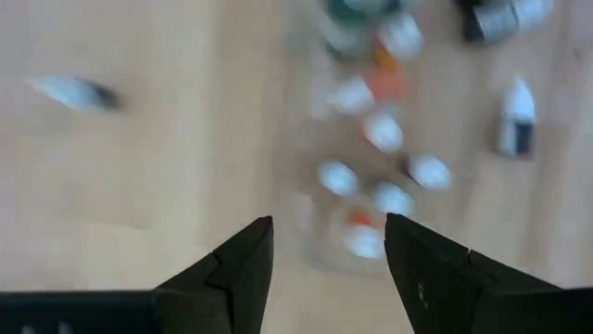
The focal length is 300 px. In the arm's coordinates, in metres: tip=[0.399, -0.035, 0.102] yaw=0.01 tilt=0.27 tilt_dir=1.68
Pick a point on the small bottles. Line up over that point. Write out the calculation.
Small bottles: at (382, 132)
Spot straight below the gripper: (318, 184)
Offset right in the picture ~ 0.044 m
Offset up in the picture ~ 0.037 m
Picture right, in the arm's axes = (cos(yaw), sin(yaw)) = (cos(0.01), sin(0.01)) = (1.000, 0.010)
Picture up, in the arm's axes = (-sin(yaw), cos(yaw)) = (-0.010, 1.000)
Move = offset right * picture right + offset up * picture up = 0.044 * (1.000, 0.010) + 0.037 * (-0.010, 1.000) = (0.044, 0.037) m
Target = tip + move = (0.399, -0.035) + (0.044, 0.037) = (0.443, 0.002) m
Length of the move = sqrt(0.044**2 + 0.037**2) = 0.057 m
Lined up to begin with (within 0.02 m)? 0.057 >= 0.02, so no
